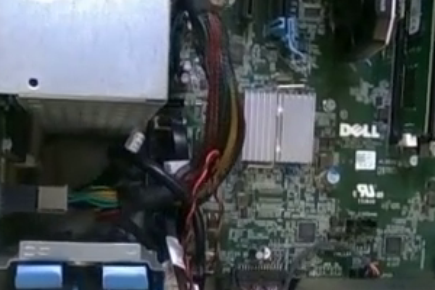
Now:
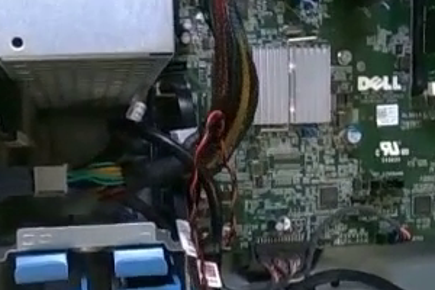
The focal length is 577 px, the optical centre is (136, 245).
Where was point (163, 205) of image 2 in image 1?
[154, 227]
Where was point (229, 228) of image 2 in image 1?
[213, 253]
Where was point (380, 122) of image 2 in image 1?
[358, 166]
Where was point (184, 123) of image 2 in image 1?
[177, 156]
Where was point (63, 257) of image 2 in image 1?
[58, 268]
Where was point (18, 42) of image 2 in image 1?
[34, 82]
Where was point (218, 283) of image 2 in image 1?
out of view
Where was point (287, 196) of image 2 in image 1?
[269, 228]
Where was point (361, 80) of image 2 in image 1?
[343, 127]
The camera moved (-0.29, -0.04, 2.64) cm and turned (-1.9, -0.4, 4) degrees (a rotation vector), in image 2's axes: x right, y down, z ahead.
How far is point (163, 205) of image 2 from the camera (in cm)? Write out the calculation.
Same point in image 1: (154, 227)
Lens distortion: small
With the camera's turn undone = (154, 227) rotated by (1.9, 0.4, -4) degrees = (156, 206)
Disparity in x = 156 - 163 = -7 px, too small to triangulate
Depth ~ 26.8 cm
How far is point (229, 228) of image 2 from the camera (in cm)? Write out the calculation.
Same point in image 1: (213, 253)
Lens distortion: small
With the camera's turn undone = (213, 253) rotated by (1.9, 0.4, -4) degrees = (217, 228)
Disparity in x = 217 - 229 = -12 px
Pixels from centre = 217 - 136 = 81 px
Depth = (focal length * move right - pixels from centre * move ahead) / disparity = (577 * (-0.29) - 81 * 2.64) / (-12) = (-167.33 - 213.84) / (-12) = -381.17 / (-12) = 31.8 cm
